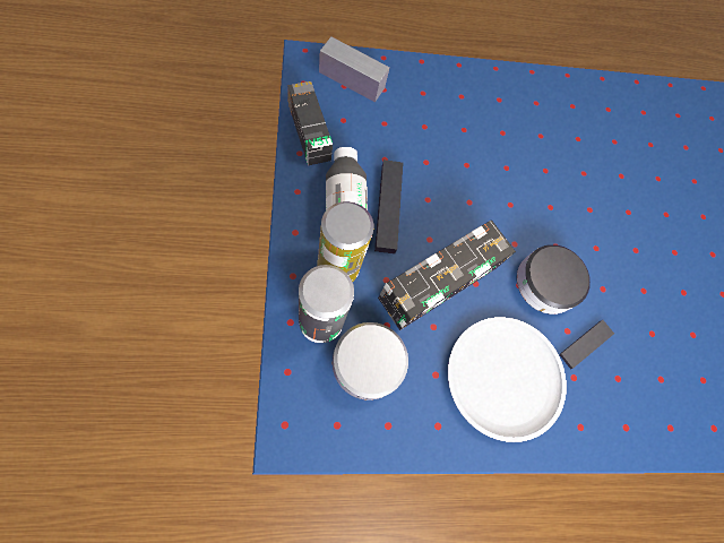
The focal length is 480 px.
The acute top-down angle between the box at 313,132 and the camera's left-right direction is 72 deg.
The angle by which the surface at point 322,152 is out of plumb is 1 deg.
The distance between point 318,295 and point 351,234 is 71 mm.
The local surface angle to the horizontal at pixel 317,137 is 0 deg.
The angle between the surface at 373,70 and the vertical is 89 deg.
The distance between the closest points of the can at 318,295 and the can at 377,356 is 6 mm.
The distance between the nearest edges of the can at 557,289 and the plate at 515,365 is 27 mm.
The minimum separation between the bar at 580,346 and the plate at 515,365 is 9 mm.
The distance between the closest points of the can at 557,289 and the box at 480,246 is 27 mm.
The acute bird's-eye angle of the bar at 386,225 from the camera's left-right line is 85 deg.
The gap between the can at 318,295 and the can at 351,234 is 19 mm.
